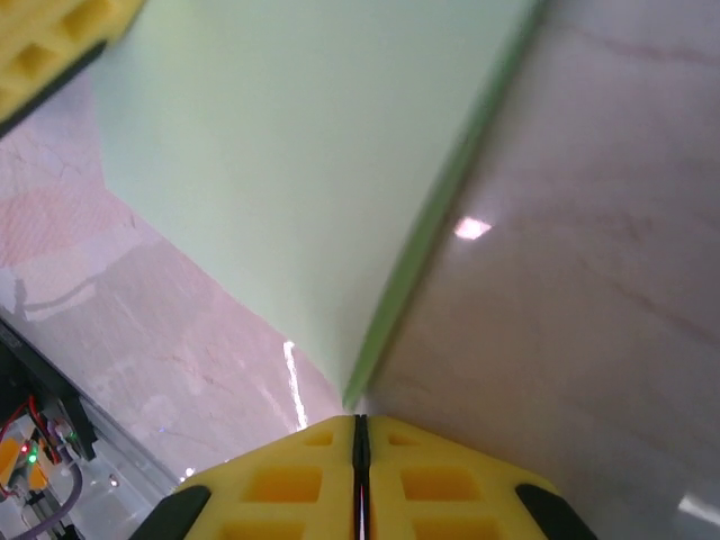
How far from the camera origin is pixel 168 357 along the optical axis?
0.508 feet

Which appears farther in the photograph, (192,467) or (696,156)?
(192,467)

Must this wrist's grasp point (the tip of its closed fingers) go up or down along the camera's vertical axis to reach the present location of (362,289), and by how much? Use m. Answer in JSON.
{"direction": "up", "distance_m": 0.032}

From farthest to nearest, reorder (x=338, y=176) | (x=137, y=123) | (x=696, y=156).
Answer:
(x=137, y=123)
(x=338, y=176)
(x=696, y=156)

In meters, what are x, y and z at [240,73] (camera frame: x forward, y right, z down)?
(0.075, -0.020, -0.034)

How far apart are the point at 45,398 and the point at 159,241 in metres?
0.280

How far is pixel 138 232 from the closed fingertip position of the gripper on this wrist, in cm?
8.6

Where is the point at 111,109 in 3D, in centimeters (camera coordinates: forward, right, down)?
(10.7, -6.0, -4.0)

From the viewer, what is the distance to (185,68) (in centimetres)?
8.4

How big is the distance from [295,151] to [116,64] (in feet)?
0.181

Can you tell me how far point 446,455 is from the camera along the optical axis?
0.233 feet

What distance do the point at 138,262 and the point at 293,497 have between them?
95 millimetres

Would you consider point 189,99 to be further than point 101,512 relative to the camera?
No

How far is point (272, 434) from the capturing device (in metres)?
0.128

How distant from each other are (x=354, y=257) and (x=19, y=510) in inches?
53.64

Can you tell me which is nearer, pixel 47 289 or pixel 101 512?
pixel 47 289

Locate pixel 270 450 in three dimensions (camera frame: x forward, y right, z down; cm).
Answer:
(7.3, -1.4, 3.0)

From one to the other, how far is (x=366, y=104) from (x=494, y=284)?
31mm

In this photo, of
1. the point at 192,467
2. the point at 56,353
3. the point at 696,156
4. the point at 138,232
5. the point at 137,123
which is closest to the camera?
the point at 696,156

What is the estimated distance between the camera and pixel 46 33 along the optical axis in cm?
7.2

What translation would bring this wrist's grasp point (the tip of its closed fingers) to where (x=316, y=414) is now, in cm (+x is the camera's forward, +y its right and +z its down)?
(1.5, -1.1, 0.0)

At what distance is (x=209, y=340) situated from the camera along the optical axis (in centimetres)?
12.8

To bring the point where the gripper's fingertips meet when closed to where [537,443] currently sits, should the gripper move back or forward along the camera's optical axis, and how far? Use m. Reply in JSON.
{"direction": "back", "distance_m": 0.023}

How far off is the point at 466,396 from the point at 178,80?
0.081 m

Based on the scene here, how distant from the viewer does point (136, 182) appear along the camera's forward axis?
0.378 feet

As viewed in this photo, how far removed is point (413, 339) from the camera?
0.252 ft

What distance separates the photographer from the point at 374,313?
0.263ft
